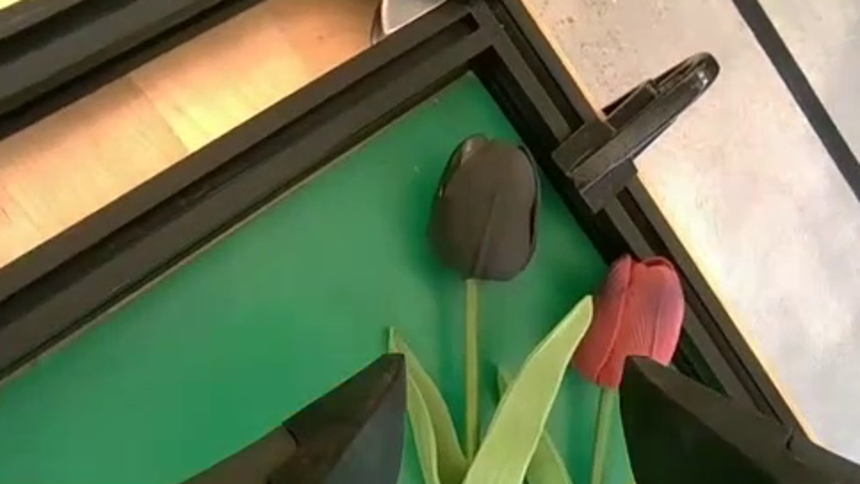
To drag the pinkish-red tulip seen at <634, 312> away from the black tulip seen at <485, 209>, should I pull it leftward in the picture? No.
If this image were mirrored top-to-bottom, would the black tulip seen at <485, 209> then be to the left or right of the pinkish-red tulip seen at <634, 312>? Left.
